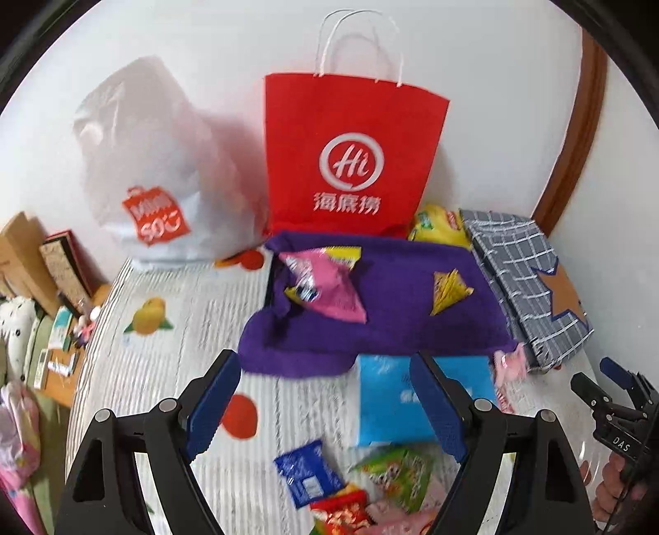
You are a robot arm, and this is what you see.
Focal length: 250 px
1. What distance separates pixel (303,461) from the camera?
19.4 centimetres
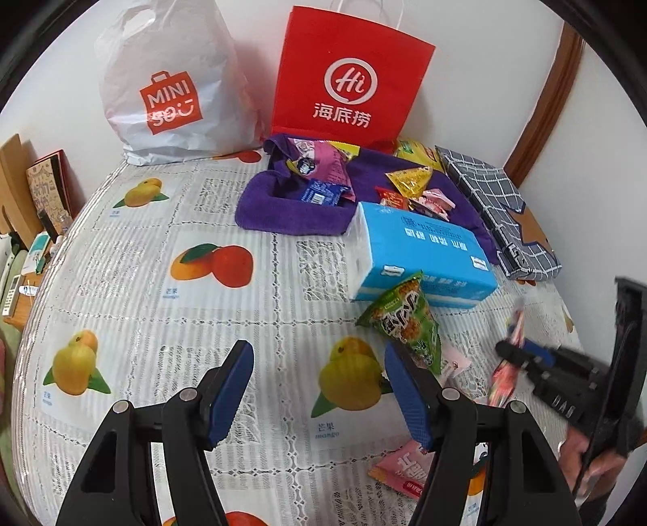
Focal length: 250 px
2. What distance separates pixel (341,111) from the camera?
33.6 centimetres
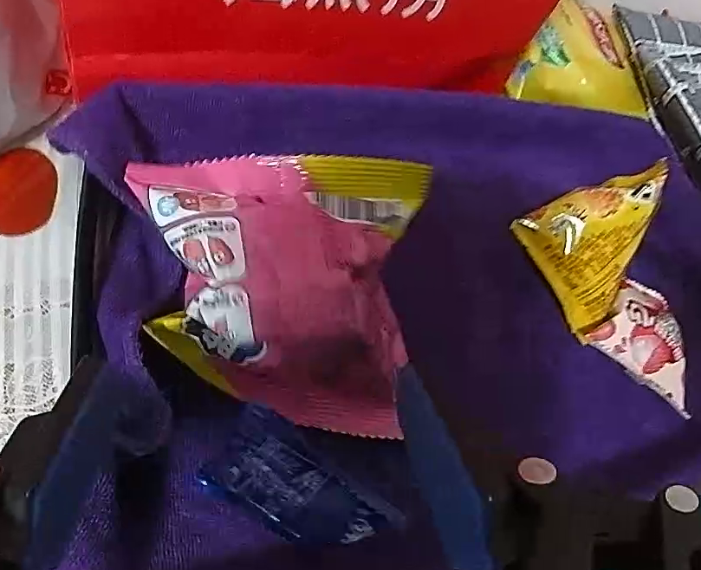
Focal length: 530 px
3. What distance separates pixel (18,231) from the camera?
19.1 centimetres
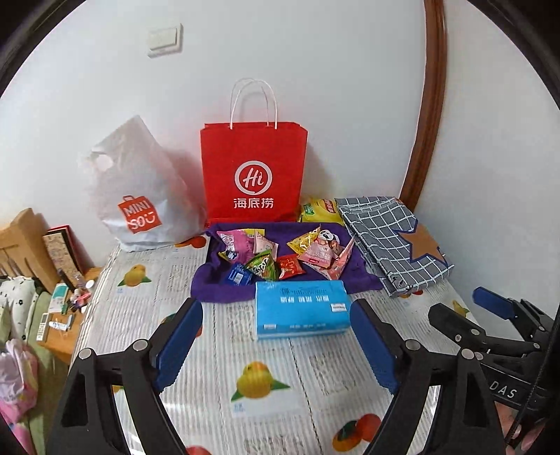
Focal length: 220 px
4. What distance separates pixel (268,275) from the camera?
39.5 centimetres
